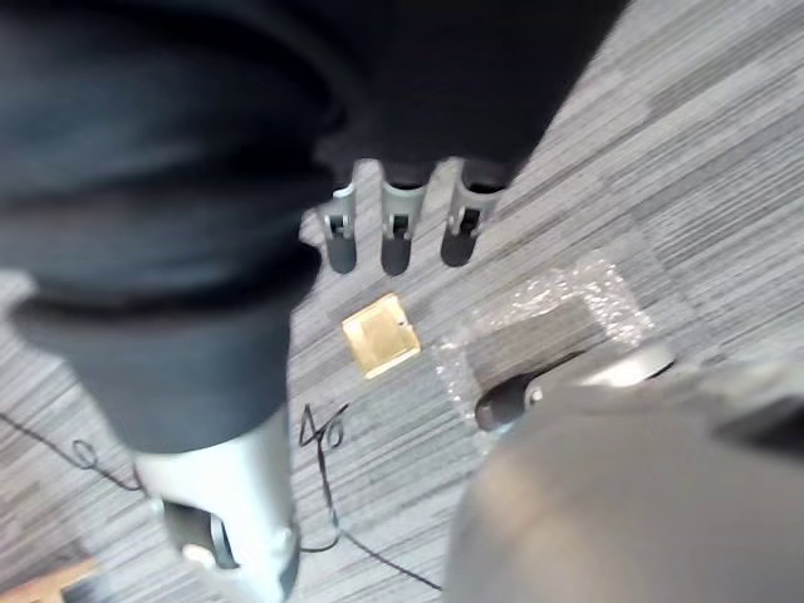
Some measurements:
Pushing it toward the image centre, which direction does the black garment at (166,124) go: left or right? Right
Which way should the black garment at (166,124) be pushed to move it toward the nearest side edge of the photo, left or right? Left
